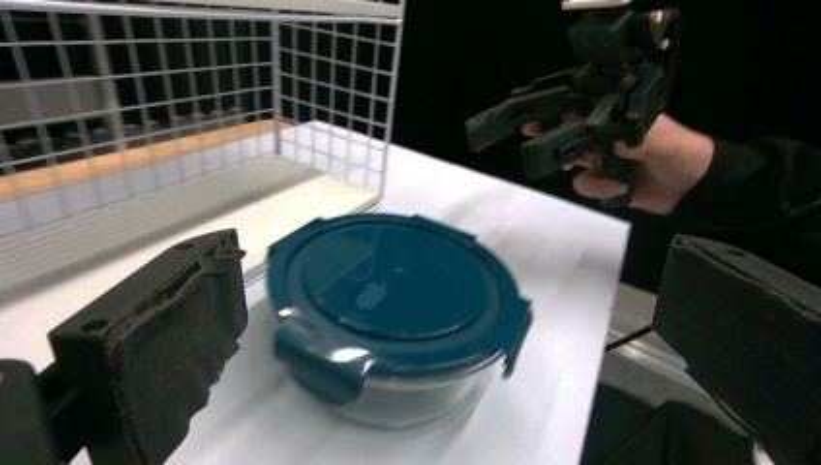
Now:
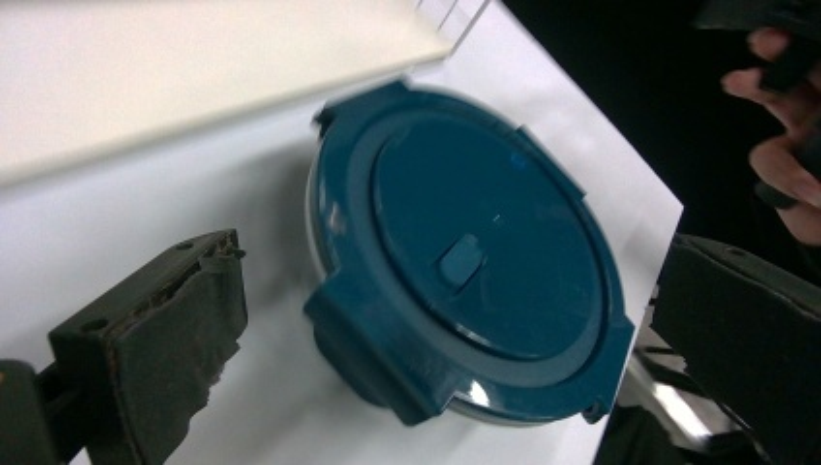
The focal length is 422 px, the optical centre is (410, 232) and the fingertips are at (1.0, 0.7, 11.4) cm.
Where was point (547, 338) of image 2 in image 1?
[448, 321]
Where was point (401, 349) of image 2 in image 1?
[331, 351]
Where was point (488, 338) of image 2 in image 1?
[398, 331]
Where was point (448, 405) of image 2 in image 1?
[369, 374]
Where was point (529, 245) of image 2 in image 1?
[428, 275]
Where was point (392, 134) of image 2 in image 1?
[315, 246]
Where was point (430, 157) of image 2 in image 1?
[344, 250]
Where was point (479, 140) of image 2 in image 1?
[381, 230]
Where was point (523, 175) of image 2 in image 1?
[420, 240]
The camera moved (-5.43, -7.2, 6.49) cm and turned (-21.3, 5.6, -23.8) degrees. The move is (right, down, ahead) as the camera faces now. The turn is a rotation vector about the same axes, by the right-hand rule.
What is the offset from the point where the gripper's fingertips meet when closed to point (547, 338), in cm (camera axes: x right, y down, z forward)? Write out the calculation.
Match in image 1: (448, 321)
Lens distortion: small
Corrected for the turn = (448, 321) rotated by (21.3, -5.6, 23.8) degrees = (401, 166)
Parallax in y = 166 - 338 = -172 px
Pixels from centre = 166 - 232 = -66 px
Depth = (focal length * move down - pixels from centre * move ahead) / parallax = (422 * (-7.2) - (-66) * 6.49) / (-172) = (-3038.4 - (-428.34)) / (-172) = -2610.06 / (-172) = 15.2 cm
Right of the camera = (x - centre x) * depth / focal length = (547 - 410) * 15.2 / 422 = 4.9 cm
Down from the camera = (y - centre y) * depth / focal length = (338 - 232) * 15.2 / 422 = 3.8 cm
Offset = (right, down, depth) - fingertips = (4.9, 3.8, 15.2) - (1.0, 0.7, 11.4) = (3.9, 3.1, 3.8) cm
Would the fingertips close on that exact spot? no
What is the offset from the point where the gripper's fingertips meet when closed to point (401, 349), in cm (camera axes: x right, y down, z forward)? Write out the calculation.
Match in image 1: (331, 351)
Lens distortion: small
Corrected for the turn = (331, 351) rotated by (21.3, -5.6, 23.8) degrees = (280, 145)
Parallax in y = 145 - 349 = -204 px
Pixels from centre = 145 - 232 = -87 px
Depth = (focal length * move down - pixels from centre * move ahead) / parallax = (422 * (-7.2) - (-87) * 6.49) / (-204) = (-3038.4 - (-564.63)) / (-204) = -2473.77 / (-204) = 12.1 cm
Right of the camera = (x - centre x) * depth / focal length = (401 - 410) * 12.1 / 422 = -0.3 cm
Down from the camera = (y - centre y) * depth / focal length = (349 - 232) * 12.1 / 422 = 3.4 cm
Offset = (right, down, depth) - fingertips = (-0.3, 3.4, 12.1) - (1.0, 0.7, 11.4) = (-1.3, 2.7, 0.7) cm
Would the fingertips close on that exact spot? no
